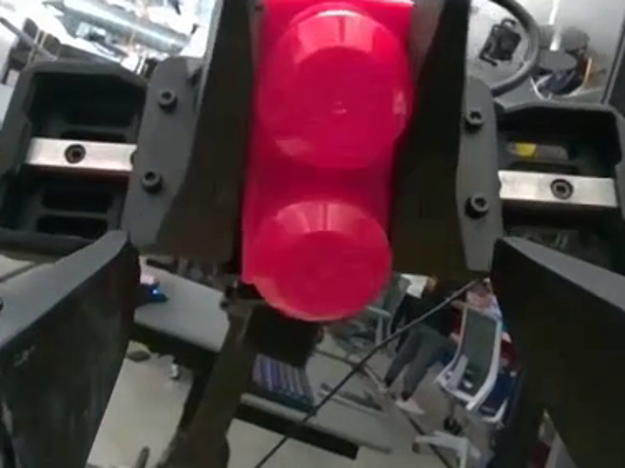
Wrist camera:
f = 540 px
Please estimate the fingertips' distance from the red block. A rough figure will do. -> I estimate 3 centimetres.
